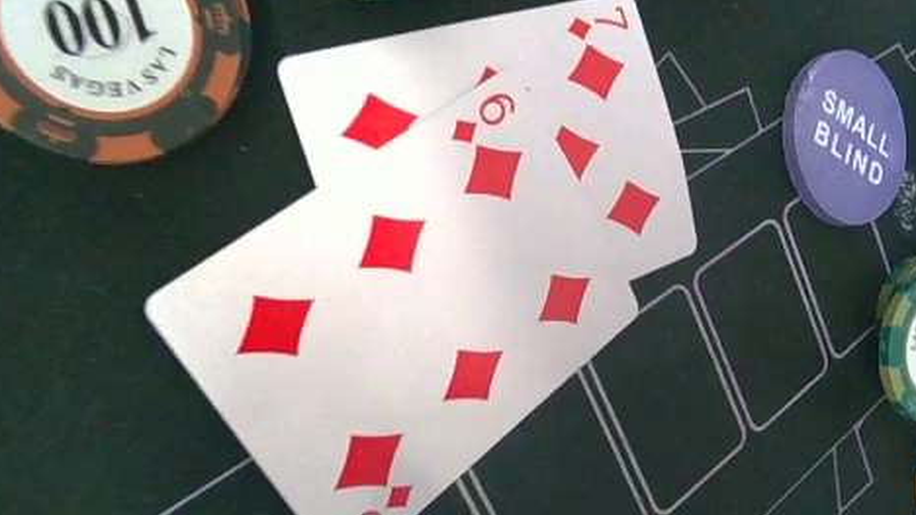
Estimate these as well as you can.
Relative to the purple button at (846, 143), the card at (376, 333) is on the left in the image.
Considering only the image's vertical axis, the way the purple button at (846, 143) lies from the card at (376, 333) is up.
